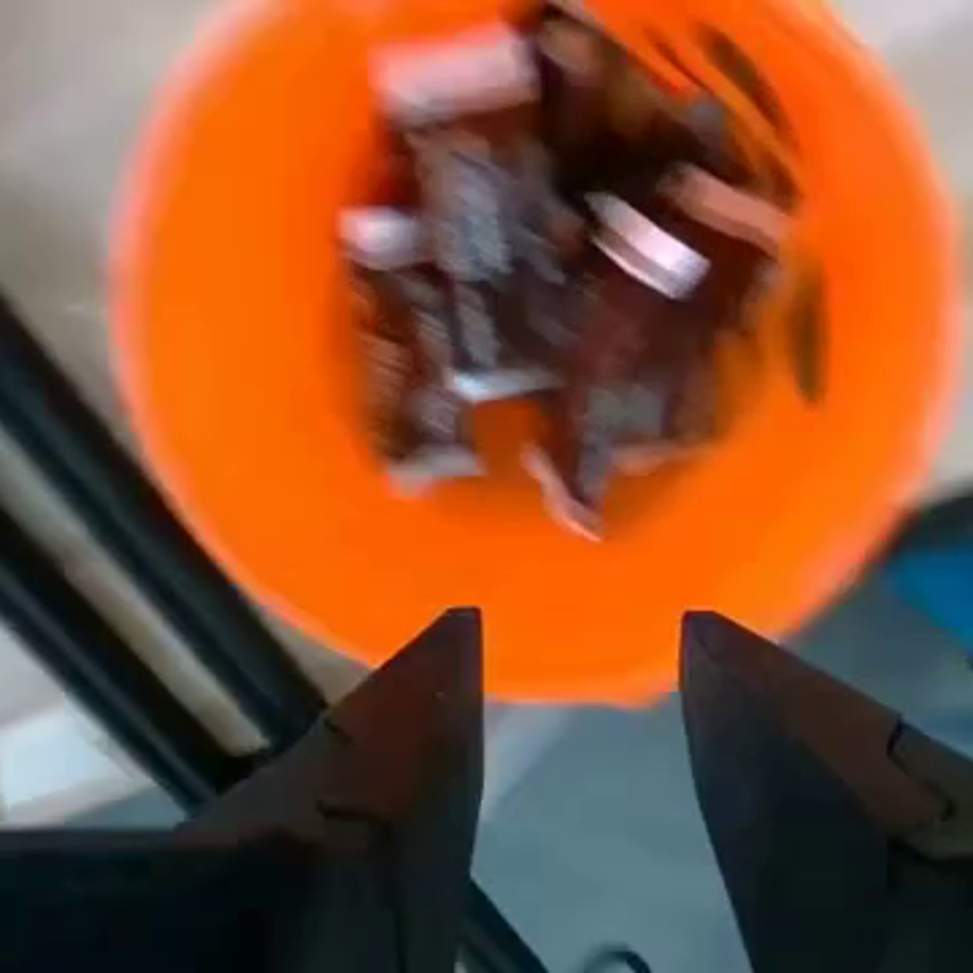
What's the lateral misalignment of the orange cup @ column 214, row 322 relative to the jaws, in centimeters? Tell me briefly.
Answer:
Maybe 6.6 centimeters left.
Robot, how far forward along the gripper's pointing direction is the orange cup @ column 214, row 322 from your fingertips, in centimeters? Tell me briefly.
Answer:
7.3 centimeters more.
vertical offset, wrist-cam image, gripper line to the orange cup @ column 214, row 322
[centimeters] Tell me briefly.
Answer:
Jog 2.9 centimeters up.
